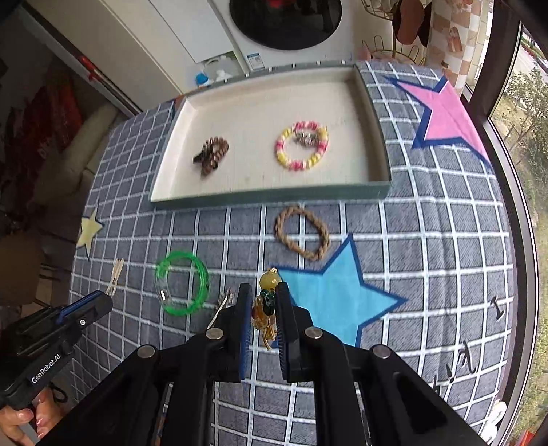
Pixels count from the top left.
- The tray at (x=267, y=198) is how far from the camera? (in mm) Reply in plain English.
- Estimated at 241 mm.
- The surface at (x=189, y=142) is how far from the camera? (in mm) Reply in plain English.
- Estimated at 328 mm.
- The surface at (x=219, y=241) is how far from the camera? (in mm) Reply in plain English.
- Estimated at 254 mm.
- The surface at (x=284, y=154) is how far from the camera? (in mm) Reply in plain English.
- Estimated at 259 mm.
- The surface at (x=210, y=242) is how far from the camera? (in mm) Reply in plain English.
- Estimated at 258 mm.
